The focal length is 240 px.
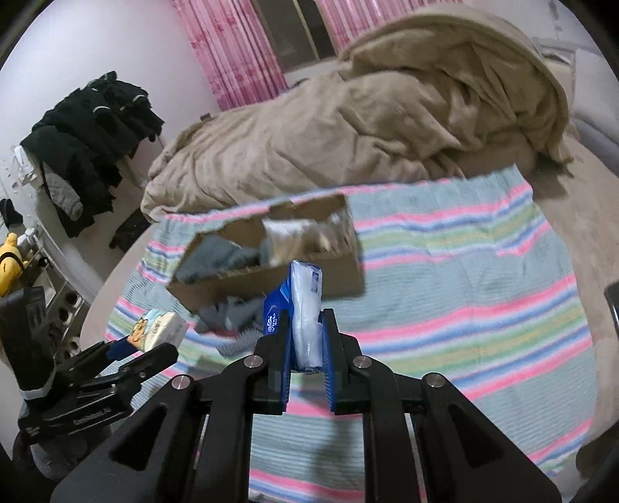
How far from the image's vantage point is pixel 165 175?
0.661 m

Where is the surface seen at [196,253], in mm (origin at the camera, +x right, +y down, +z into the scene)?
(-145, 0, 291)

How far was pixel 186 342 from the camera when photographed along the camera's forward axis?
0.286 metres

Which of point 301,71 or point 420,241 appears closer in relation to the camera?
point 420,241

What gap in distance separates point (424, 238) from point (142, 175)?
73.24 inches

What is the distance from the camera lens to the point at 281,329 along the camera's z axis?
99 millimetres

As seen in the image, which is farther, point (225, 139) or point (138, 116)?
point (138, 116)

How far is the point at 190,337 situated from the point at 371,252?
0.893ft

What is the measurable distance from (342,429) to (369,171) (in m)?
0.373

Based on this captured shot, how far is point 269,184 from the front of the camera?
0.485m

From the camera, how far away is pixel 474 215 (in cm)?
28.8

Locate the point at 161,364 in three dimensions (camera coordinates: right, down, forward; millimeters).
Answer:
(-113, 87, 147)

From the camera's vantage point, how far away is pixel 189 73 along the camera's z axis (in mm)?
1974

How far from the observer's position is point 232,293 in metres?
0.279

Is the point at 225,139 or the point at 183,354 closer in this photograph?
the point at 183,354

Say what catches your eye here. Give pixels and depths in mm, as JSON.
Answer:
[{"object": "cartoon pack", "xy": [158, 329], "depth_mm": 165}, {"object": "box", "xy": [270, 279], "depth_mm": 258}, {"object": "grey garment", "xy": [231, 313], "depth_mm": 249}, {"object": "blue tissue pack", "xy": [300, 309], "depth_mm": 114}]

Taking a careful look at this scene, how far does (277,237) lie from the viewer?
27.9 centimetres

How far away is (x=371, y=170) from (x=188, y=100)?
2743mm
